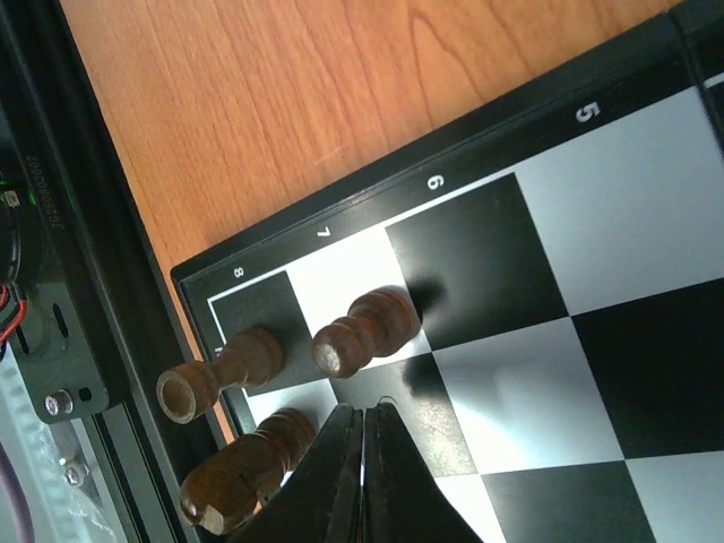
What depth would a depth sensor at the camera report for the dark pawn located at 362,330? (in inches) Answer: 3.7 inches
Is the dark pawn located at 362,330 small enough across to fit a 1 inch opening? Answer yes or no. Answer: Yes
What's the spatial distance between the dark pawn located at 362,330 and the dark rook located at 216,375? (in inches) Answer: 1.7 inches
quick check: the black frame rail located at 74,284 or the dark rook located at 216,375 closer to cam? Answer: The dark rook
